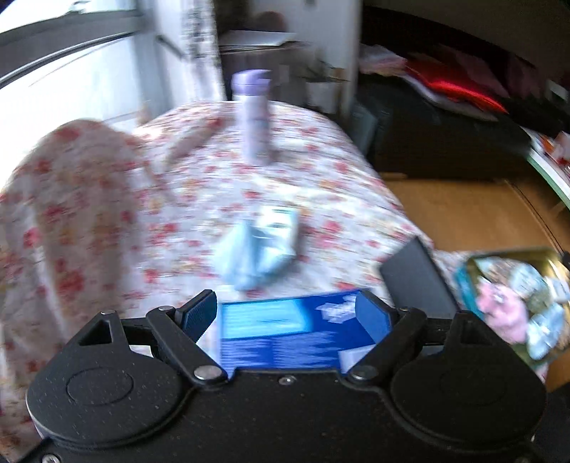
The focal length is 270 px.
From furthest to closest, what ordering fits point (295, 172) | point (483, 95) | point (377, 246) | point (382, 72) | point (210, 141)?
point (382, 72), point (483, 95), point (210, 141), point (295, 172), point (377, 246)

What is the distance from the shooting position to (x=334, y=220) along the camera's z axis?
0.385 m

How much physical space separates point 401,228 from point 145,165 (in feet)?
1.506

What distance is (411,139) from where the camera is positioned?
35.82 inches

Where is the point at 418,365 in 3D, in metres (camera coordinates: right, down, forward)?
(0.034, 0.035, 0.058)

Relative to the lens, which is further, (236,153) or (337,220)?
(236,153)

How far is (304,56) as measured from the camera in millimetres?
948

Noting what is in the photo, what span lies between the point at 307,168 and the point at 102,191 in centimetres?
35.4

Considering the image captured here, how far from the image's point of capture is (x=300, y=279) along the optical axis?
316mm

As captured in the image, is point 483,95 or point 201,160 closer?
point 201,160

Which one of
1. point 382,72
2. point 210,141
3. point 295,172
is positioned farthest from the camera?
point 382,72

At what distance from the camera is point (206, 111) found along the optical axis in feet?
1.995

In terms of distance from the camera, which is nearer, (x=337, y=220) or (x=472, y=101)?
(x=337, y=220)

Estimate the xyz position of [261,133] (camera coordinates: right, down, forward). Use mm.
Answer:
(-46, -175, 445)

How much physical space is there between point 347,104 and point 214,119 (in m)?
0.741

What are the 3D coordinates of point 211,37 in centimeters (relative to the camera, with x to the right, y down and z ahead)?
(-23.7, -60.5, 63.4)

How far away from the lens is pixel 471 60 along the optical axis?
1.494 meters

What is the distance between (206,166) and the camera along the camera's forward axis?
49.4cm

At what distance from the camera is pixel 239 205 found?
16.14 inches

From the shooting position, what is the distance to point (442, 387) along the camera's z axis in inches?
1.89

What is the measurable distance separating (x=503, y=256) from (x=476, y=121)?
86.6 centimetres

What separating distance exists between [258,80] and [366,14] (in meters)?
1.964

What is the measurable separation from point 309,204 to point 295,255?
0.099 meters
